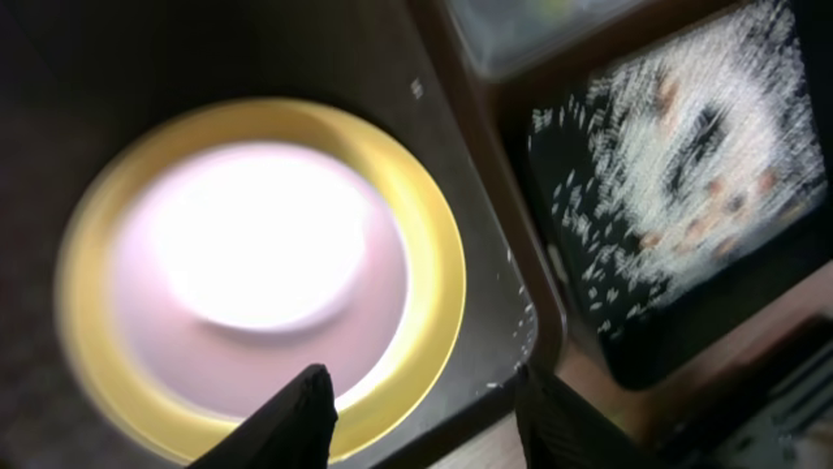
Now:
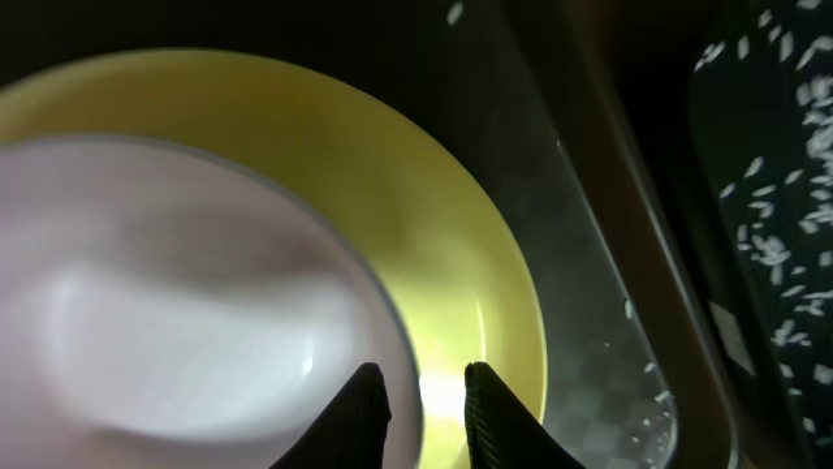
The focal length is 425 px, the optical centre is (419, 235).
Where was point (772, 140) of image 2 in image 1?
[578, 164]
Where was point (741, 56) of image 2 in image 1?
[561, 120]
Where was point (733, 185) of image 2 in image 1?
[560, 187]
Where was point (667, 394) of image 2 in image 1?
[531, 306]
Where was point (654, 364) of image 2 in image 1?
[523, 287]
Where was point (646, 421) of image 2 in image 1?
[520, 322]
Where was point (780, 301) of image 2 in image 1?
[587, 252]
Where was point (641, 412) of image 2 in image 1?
[517, 317]
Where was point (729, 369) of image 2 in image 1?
[558, 284]
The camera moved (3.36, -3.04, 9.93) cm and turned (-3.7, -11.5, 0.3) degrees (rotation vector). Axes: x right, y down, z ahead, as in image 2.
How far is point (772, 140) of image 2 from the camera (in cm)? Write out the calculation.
Same point in image 1: (578, 164)
Lens distortion: small
Corrected for the turn = (578, 164) rotated by (3.7, 11.5, -0.3) degrees = (687, 125)
Shift in x = 687 - 772 = -85 px
Pixels from centre = 687 - 419 = 268 px
Depth = (focal length * move right - pixels from centre * move ahead) / shift = (425 * 3.36 - 268 * 9.93) / (-85) = (1428 - 2661.24) / (-85) = -1233.24 / (-85) = 14.5 cm
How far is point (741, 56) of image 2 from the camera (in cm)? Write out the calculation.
Same point in image 1: (561, 120)
Lens distortion: small
Corrected for the turn = (561, 120) rotated by (3.7, 11.5, -0.3) degrees = (668, 76)
Shift in x = 668 - 741 = -73 px
Pixels from centre = 668 - 419 = 249 px
Depth = (focal length * move right - pixels from centre * move ahead) / shift = (425 * 3.36 - 249 * 9.93) / (-73) = (1428 - 2472.57) / (-73) = -1044.57 / (-73) = 14.3 cm
